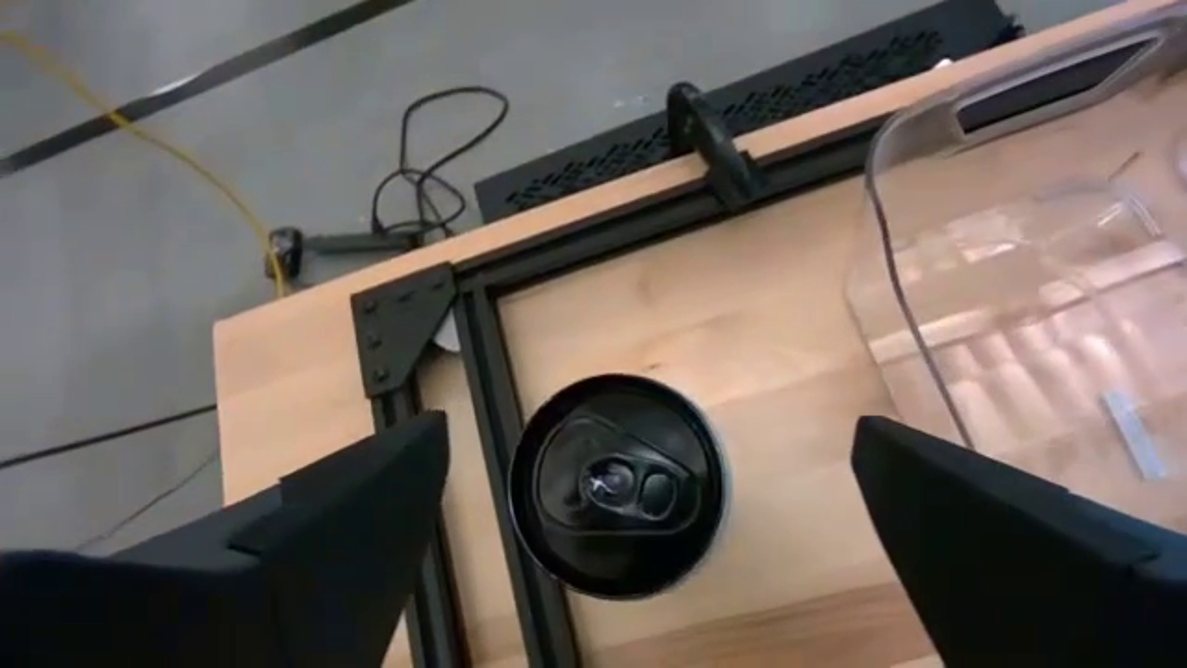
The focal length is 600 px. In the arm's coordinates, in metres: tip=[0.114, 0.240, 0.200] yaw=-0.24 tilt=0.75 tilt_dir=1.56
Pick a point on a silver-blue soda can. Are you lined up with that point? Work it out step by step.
Silver-blue soda can: at (616, 487)
Where the gripper would land if it went straight down: (677, 480)
Gap right in the picture ≈ -0.015 m
Gap up in the picture ≈ -0.002 m
Picture right, in the arm's axes = (cos(yaw), sin(yaw)) = (cos(-0.24), sin(-0.24)) = (0.971, -0.238)
Picture up, in the arm's axes = (-sin(yaw), cos(yaw)) = (0.238, 0.971)
Move = gap right * picture right + gap up * picture up = -0.015 * (0.971, -0.238) + (-0.002) * (0.238, 0.971) = (-0.015, 0.002) m
Target = tip + move = (0.114, 0.240) + (-0.015, 0.002) = (0.099, 0.242) m
Distance to move = sqrt((-0.015)^2 + 0.002^2) = 0.015 m
Lined up (within 0.02 m)? 0.015 < 0.02, so yes
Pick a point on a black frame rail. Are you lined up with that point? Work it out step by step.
Black frame rail: at (473, 373)
Where the gripper would land if it went straight down: (677, 480)
Gap right in the picture ≈ -0.114 m
Gap up in the picture ≈ 0.077 m
Picture right, in the arm's axes = (cos(yaw), sin(yaw)) = (cos(-0.24), sin(-0.24)) = (0.971, -0.238)
Picture up, in the arm's axes = (-sin(yaw), cos(yaw)) = (0.238, 0.971)
Move = gap right * picture right + gap up * picture up = -0.114 * (0.971, -0.238) + 0.077 * (0.238, 0.971) = (-0.092, 0.102) m
Target = tip + move = (0.114, 0.240) + (-0.092, 0.102) = (0.022, 0.342) m
Distance to move = sqrt((-0.092)^2 + 0.102^2) = 0.137 m
Lined up (within 0.02 m)? 0.137 >= 0.02, so no
